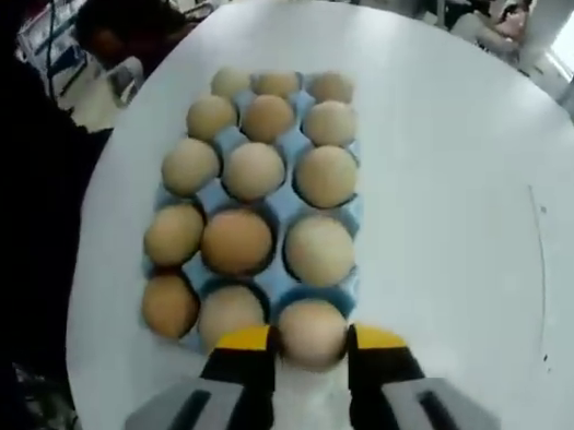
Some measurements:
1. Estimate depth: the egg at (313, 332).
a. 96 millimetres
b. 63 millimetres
a
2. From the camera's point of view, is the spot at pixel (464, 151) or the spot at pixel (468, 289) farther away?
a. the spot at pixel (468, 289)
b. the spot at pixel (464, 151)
b
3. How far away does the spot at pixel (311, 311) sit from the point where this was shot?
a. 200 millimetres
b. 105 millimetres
b
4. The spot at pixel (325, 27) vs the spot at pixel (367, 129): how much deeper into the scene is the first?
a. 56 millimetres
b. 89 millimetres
b
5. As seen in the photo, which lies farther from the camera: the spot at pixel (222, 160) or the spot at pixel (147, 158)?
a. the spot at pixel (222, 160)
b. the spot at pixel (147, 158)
b
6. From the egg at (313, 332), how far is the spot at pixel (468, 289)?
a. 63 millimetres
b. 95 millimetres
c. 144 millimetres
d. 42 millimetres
c
